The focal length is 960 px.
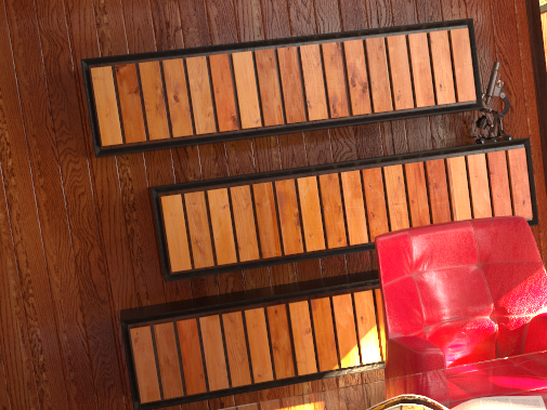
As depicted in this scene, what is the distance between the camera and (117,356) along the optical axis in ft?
13.9

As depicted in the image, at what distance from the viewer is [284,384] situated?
4.04 m

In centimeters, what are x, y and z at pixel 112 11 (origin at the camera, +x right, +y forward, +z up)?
(-69, 418, 83)

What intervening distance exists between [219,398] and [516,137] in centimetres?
183

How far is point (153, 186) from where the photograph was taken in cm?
416

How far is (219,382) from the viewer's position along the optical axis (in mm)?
3981

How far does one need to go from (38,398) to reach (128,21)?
1673mm

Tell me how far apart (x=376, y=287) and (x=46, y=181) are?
4.86 feet

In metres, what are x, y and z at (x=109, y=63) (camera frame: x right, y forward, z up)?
(-0.65, 3.90, 0.56)

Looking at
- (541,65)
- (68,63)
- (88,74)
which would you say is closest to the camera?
(88,74)

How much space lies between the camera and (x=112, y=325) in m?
4.22

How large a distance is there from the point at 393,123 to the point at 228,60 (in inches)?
34.7

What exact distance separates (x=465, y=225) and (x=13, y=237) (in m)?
1.95

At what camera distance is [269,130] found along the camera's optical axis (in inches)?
158

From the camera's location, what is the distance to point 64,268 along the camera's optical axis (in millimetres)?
4185

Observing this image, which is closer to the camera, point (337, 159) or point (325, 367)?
point (325, 367)

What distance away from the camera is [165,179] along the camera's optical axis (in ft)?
13.9

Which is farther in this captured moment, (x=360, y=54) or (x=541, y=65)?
(x=541, y=65)

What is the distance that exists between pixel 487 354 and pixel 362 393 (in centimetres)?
105

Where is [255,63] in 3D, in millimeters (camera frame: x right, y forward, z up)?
(-74, 3988, 583)

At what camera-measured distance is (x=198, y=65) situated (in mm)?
3928

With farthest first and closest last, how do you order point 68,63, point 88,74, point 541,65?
point 541,65 → point 68,63 → point 88,74
